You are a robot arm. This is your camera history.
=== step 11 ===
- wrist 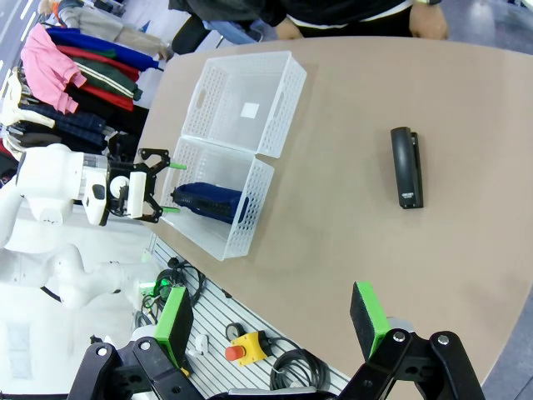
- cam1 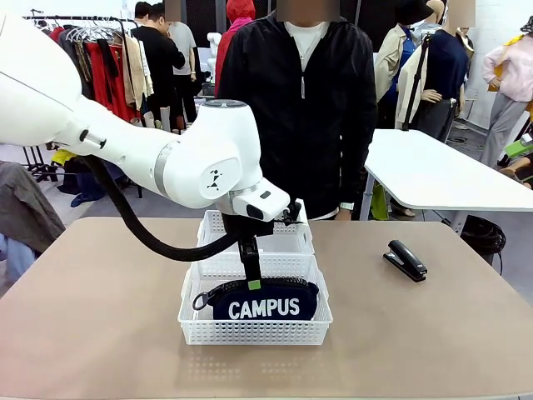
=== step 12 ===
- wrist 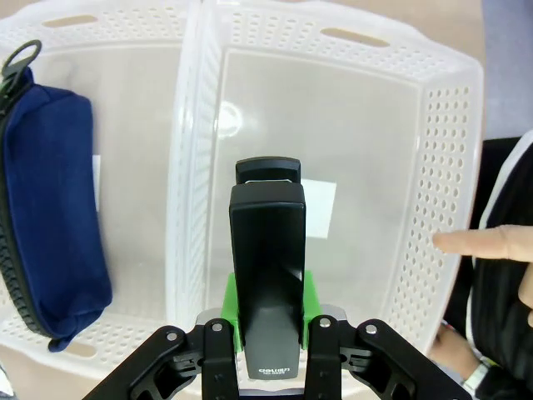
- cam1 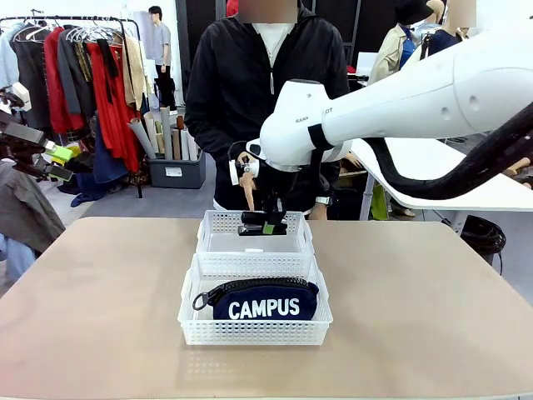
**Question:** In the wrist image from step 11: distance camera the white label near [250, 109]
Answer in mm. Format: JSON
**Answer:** {"estimate_mm": 681}

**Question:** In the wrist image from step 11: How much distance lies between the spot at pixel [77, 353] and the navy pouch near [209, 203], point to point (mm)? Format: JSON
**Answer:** {"estimate_mm": 2127}

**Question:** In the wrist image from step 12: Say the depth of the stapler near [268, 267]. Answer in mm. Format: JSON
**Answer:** {"estimate_mm": 107}

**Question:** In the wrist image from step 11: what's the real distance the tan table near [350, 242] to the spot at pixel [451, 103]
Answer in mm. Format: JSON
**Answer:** {"estimate_mm": 281}

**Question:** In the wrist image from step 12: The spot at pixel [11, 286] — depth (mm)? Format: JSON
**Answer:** {"estimate_mm": 158}

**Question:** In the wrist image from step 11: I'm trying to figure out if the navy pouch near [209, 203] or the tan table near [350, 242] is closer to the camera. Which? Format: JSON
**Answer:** {"estimate": "tan table"}

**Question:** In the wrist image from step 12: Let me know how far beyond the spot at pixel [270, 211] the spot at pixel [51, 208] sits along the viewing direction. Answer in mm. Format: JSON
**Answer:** {"estimate_mm": 89}

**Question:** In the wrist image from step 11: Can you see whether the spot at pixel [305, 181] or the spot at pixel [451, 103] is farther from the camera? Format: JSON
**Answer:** {"estimate": "spot at pixel [305, 181]"}

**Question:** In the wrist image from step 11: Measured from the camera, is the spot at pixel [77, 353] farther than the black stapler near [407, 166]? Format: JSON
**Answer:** {"estimate": true}

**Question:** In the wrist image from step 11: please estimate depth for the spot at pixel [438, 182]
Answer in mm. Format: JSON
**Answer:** {"estimate_mm": 400}

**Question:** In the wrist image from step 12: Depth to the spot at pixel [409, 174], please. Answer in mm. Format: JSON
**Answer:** {"estimate_mm": 263}

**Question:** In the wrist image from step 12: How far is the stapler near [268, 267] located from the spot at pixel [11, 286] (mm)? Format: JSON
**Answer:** {"estimate_mm": 196}

